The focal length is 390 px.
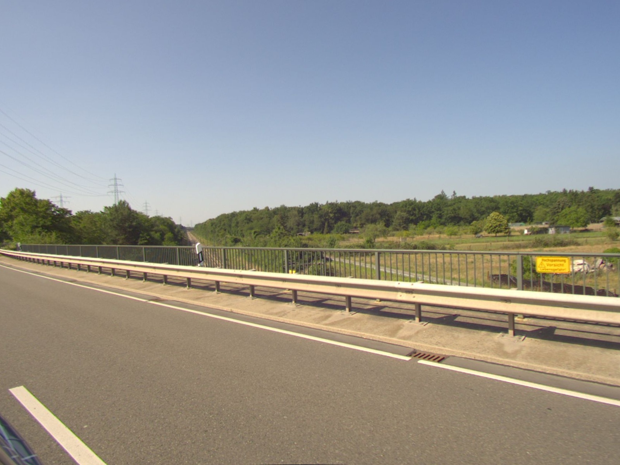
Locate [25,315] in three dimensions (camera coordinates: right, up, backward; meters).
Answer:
(-6.43, -1.82, -8.64)

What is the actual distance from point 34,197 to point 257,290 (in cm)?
6935

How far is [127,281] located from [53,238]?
4052 centimetres

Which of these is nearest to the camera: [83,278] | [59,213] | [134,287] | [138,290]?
[138,290]

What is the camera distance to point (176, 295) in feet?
35.3

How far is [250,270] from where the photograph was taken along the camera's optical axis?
1000cm

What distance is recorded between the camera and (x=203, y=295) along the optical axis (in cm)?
1039

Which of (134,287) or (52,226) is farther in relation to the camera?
(52,226)

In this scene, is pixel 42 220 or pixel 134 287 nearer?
pixel 134 287

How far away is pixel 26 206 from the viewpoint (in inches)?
2080

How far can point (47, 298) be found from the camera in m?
11.3

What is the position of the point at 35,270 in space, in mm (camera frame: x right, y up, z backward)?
(-15947, -2156, -22184)

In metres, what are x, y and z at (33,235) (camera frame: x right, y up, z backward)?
(-36.62, -0.30, -50.46)

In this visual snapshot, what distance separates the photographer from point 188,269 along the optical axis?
12.0m

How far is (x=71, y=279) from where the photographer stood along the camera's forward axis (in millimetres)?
16172

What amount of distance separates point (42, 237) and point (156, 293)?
5021 centimetres

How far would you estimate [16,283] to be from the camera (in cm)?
1624

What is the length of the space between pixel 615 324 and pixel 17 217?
239 feet

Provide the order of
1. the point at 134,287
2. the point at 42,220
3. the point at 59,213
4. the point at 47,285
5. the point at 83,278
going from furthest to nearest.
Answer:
1. the point at 59,213
2. the point at 42,220
3. the point at 83,278
4. the point at 47,285
5. the point at 134,287

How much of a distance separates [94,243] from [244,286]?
69723mm

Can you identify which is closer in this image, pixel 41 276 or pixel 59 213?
pixel 41 276

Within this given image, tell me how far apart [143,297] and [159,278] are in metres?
0.66

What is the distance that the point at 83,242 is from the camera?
68.4 metres
